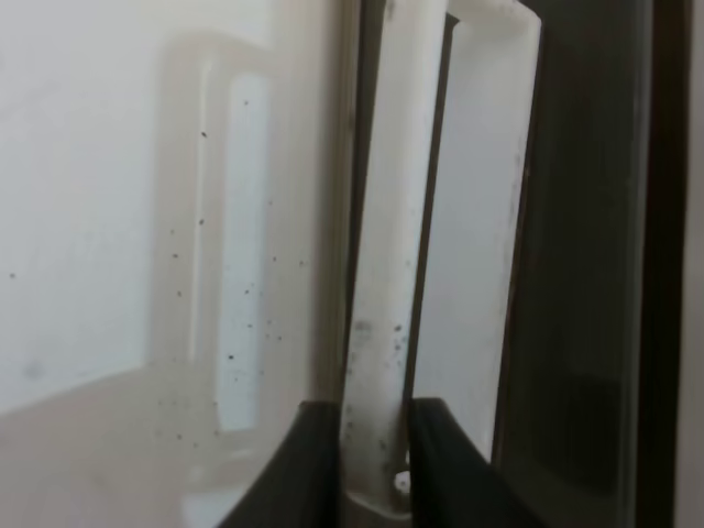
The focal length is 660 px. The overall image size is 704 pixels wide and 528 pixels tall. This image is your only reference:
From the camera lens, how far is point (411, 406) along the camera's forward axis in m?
0.111

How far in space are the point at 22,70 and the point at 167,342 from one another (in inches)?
2.32

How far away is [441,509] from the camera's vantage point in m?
0.088

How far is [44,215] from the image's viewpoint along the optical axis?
0.406ft

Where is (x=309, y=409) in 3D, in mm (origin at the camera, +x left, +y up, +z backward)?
(7, -24, -112)

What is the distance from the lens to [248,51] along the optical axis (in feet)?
0.497

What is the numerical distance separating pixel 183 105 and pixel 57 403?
2.55 inches

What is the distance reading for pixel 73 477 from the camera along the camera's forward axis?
128 millimetres

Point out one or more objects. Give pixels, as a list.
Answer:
- white loop handle (385,274)

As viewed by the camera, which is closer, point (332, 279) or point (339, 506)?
point (339, 506)

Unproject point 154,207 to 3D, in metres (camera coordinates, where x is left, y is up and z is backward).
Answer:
(0.040, 0.013, -0.137)

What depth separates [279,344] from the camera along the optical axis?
0.161 m

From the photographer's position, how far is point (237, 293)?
0.152 m

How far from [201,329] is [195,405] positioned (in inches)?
0.66

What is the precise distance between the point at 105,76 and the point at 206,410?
0.239ft

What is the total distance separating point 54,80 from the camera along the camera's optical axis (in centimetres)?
12.4

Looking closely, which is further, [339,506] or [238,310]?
[238,310]
